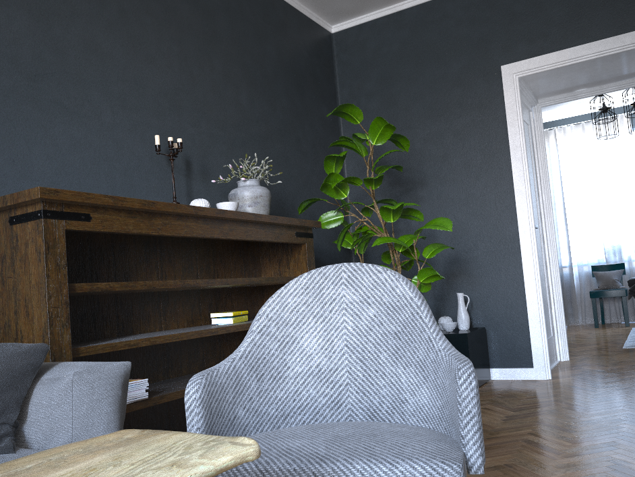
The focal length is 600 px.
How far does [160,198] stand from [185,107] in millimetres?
597

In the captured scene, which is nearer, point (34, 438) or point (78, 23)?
point (34, 438)

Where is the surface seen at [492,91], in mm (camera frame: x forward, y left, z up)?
(4492, -1298, 1090)

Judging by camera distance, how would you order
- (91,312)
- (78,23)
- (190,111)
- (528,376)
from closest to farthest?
(91,312)
(78,23)
(190,111)
(528,376)

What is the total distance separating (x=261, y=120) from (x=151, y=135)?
1083mm

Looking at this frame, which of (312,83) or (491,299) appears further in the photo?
(312,83)

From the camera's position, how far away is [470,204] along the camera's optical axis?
4539 millimetres

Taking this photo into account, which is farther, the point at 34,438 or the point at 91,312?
the point at 91,312

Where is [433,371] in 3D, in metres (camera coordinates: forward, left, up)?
(1.36, -0.26, -0.30)

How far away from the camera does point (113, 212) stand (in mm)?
2309

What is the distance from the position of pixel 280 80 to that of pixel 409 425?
3.38 metres

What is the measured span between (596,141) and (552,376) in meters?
5.07

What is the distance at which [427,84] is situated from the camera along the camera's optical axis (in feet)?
15.6

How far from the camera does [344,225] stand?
408cm

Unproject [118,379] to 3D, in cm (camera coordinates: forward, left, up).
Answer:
(165, 55, -39)

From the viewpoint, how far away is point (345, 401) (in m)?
1.52

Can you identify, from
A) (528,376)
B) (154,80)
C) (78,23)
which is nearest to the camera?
(78,23)

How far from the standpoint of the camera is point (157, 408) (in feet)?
9.45

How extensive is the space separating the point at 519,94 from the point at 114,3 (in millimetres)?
2837

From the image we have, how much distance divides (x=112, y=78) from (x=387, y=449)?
2426mm

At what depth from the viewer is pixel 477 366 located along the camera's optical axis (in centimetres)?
409

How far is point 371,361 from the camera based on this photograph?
4.96 feet

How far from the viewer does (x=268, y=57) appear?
4247 mm
